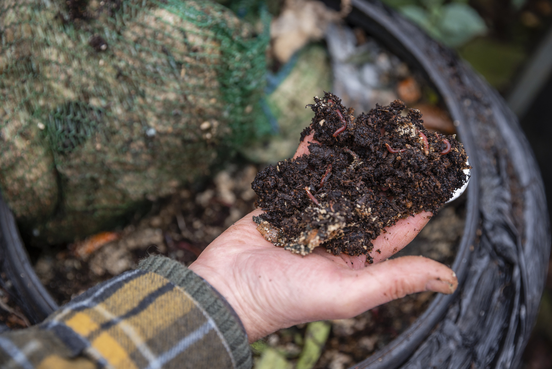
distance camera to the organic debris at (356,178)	25.1 centimetres.
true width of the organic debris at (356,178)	13.0 centimetres.
